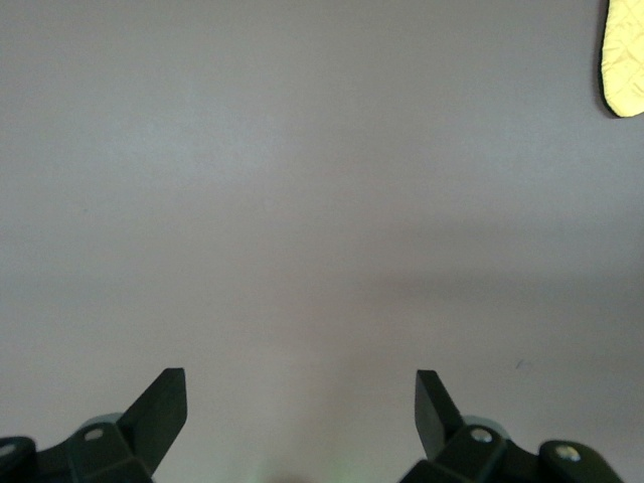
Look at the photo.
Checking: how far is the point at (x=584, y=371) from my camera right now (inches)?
25.7 in

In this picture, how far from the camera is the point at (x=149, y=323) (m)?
0.640 m

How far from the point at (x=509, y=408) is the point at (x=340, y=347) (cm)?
31.2 cm

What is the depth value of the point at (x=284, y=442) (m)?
0.676 m

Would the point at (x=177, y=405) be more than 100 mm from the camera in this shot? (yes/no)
Yes

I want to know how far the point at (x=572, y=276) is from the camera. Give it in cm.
62.6 cm

